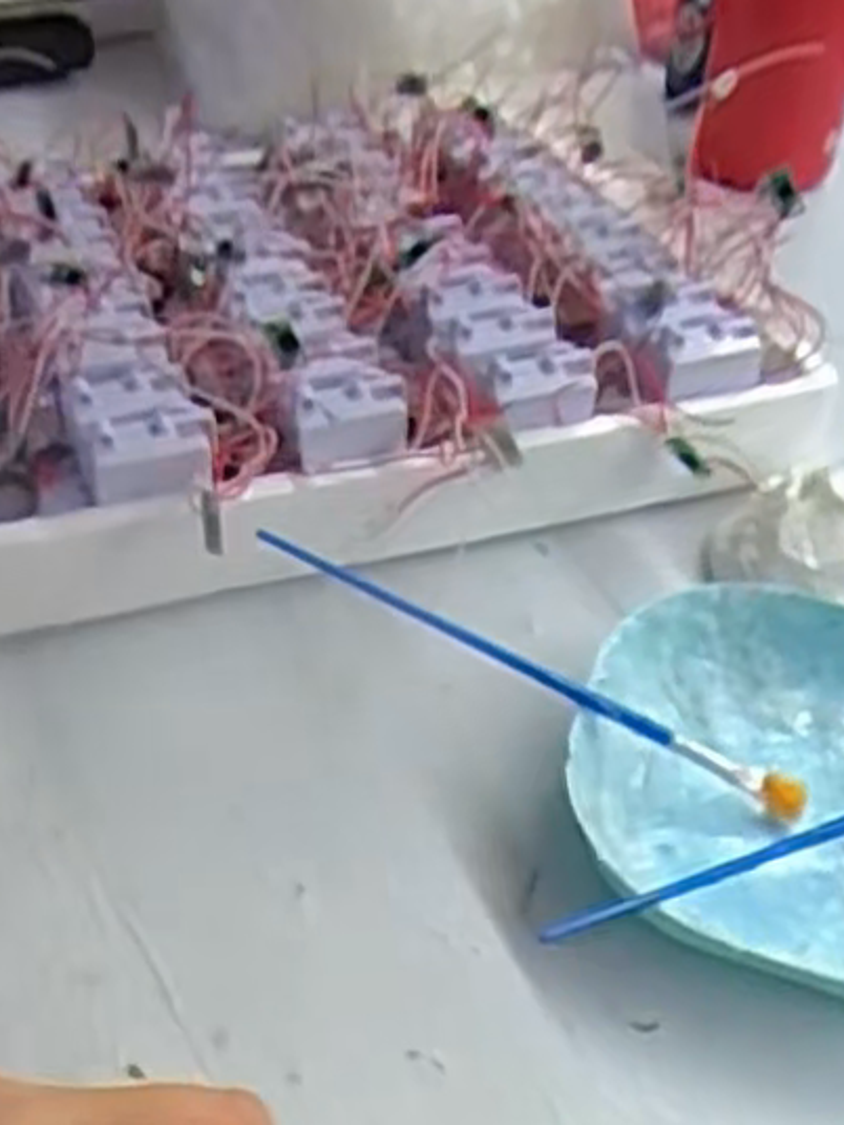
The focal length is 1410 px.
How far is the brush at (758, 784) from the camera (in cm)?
38.8
